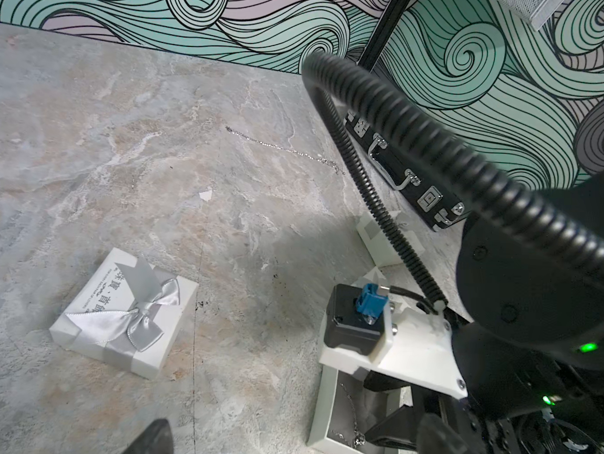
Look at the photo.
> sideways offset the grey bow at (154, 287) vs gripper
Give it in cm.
10.9 cm left
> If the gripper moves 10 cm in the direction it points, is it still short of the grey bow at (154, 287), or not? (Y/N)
Y
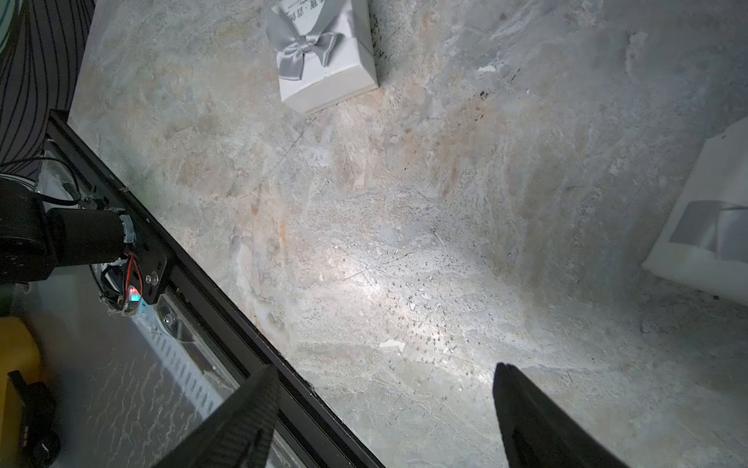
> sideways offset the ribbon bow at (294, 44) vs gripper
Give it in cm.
7.2 cm left
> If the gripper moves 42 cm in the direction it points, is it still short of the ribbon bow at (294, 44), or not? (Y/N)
N
